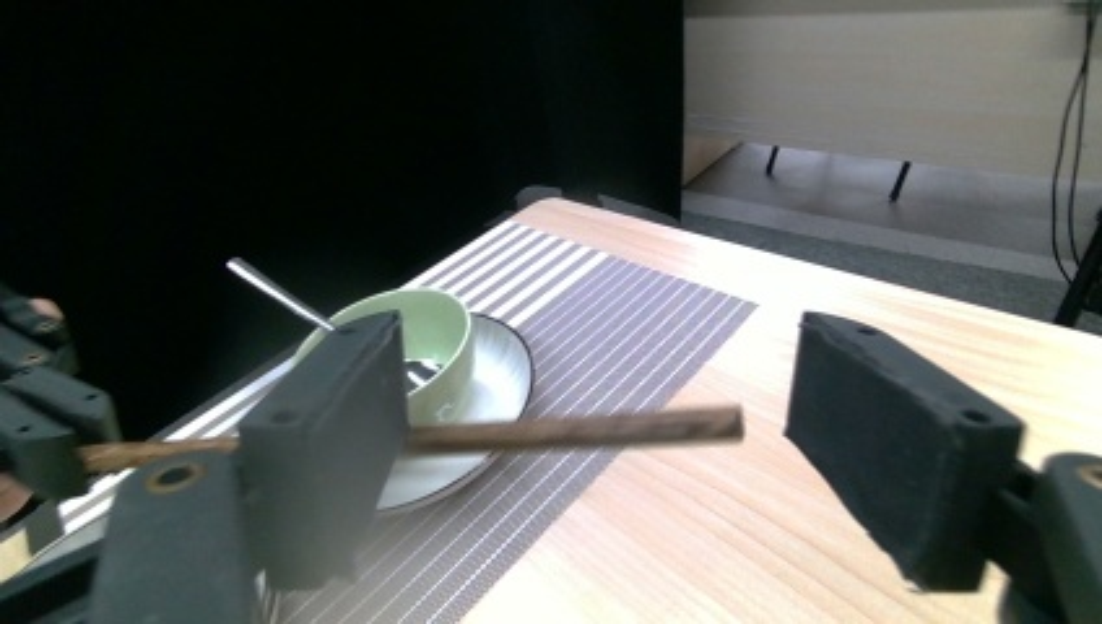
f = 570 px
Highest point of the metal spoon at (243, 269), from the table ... 11.9 cm.
